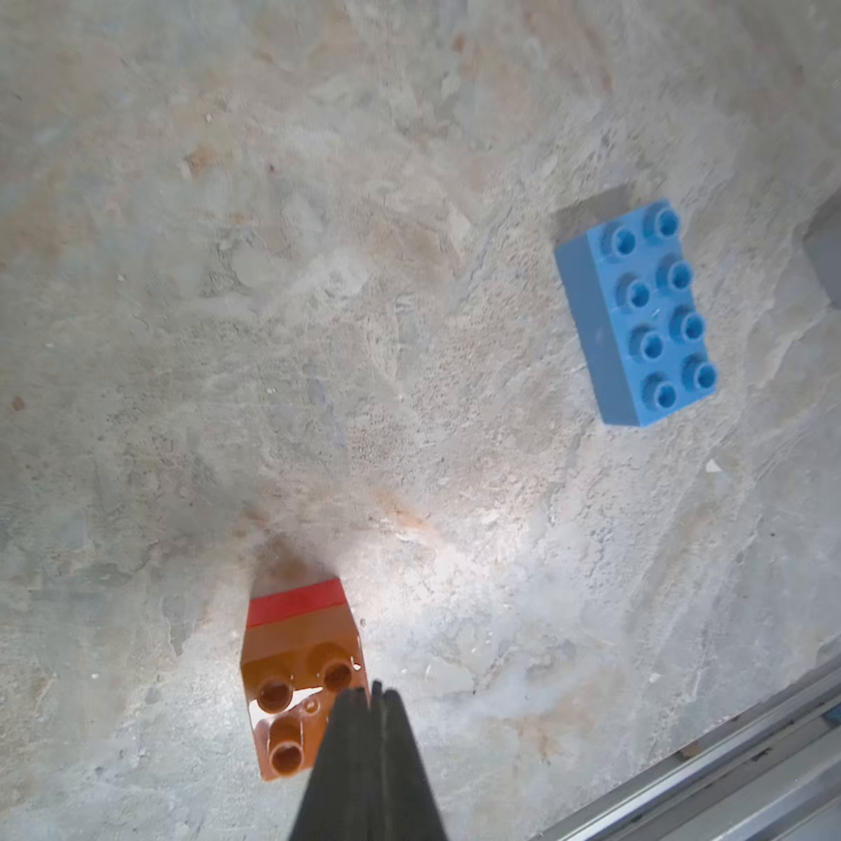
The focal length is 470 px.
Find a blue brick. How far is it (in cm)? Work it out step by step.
Pixel: (628, 275)
Edges: (612, 221), (668, 414)
Span in pixels = √((668 - 612)² + (414 - 221)²) = 201 px
Real span ≈ 6.0 cm
Distance from the camera = focal length · real span / span in pixels = 470 · 6.0 / 201 = 14.0 cm
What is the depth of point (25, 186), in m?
0.131
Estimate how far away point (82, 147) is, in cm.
13.3
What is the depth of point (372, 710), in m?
0.085
